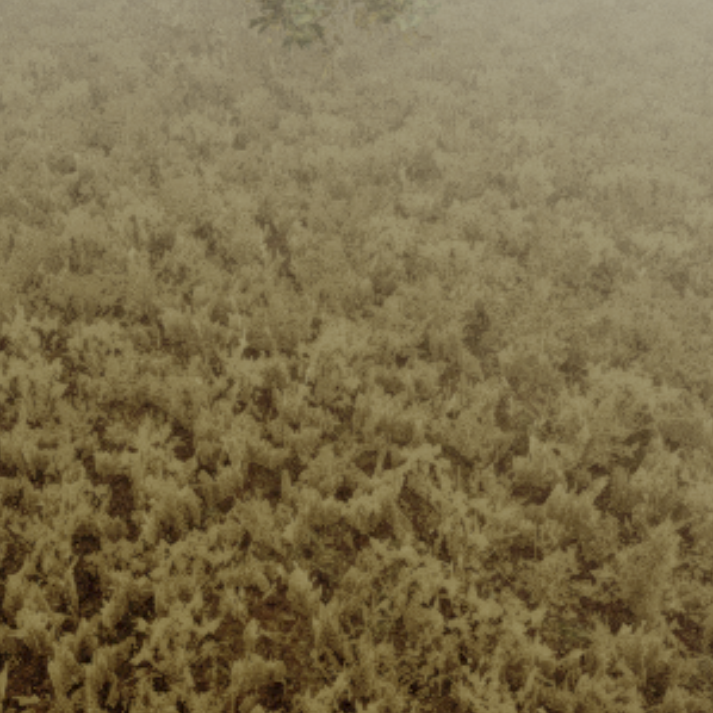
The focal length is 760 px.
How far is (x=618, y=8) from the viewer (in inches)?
530

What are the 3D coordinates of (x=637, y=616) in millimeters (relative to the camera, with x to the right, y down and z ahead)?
(1674, 1519, 5538)

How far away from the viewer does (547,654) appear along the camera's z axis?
4932mm

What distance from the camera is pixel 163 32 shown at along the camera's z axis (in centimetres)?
1148

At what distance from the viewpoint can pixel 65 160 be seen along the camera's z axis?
877cm

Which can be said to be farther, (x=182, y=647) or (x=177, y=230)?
(x=177, y=230)

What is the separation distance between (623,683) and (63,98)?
8.35m

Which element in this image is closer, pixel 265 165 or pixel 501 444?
pixel 501 444

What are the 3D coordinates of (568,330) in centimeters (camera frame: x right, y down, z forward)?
(174, -29, 690)

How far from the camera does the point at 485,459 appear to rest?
6298mm

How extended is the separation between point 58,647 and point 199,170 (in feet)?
18.9

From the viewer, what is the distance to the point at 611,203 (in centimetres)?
881

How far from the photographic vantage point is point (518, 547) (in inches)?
233

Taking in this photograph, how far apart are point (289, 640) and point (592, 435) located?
8.67ft

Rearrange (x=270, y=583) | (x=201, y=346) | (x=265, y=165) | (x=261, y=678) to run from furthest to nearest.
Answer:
1. (x=265, y=165)
2. (x=201, y=346)
3. (x=270, y=583)
4. (x=261, y=678)

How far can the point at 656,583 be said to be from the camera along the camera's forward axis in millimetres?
5490

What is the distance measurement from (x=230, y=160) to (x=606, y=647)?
18.9 feet

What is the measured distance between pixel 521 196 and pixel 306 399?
3764 millimetres

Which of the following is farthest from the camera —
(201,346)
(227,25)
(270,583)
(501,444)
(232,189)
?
(227,25)

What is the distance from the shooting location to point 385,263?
766 cm

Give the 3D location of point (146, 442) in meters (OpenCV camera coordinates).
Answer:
(-1.53, 0.59, 5.57)

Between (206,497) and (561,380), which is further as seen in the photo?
(561,380)

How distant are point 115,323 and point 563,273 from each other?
4361 mm
